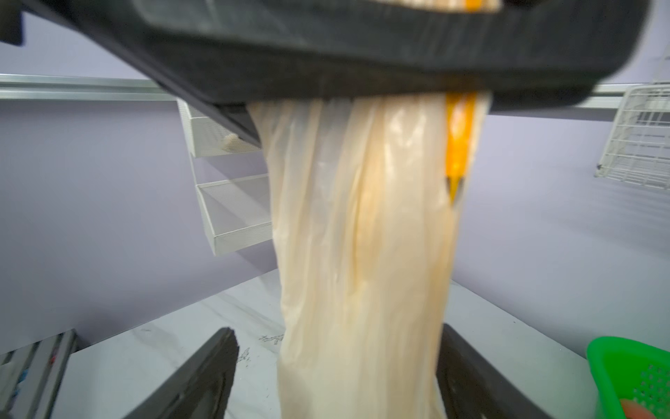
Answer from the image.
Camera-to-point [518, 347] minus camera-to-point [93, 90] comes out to six centimetres.
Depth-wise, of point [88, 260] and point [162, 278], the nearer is point [88, 260].
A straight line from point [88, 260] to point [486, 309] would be seventy-seven centimetres long.
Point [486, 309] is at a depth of forty-nine centimetres.
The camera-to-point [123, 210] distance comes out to forty-three centimetres.
